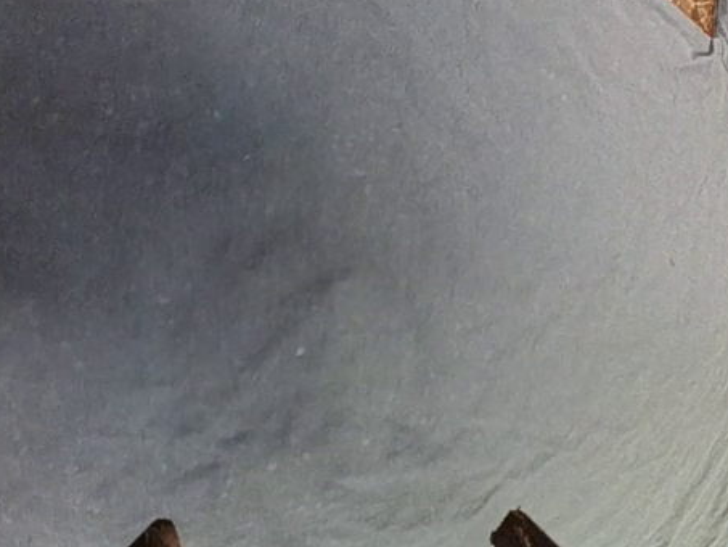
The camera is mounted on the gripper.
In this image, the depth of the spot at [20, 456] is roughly 13 centimeters.
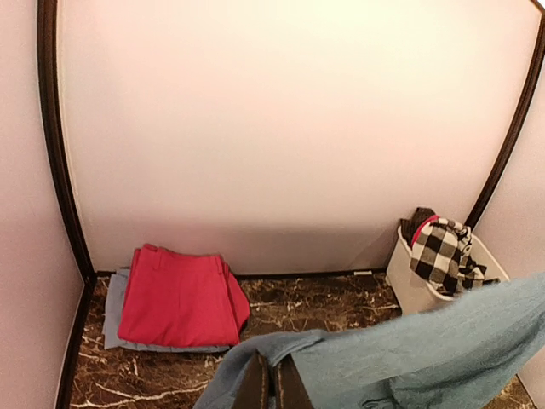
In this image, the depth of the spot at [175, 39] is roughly 44 centimeters.
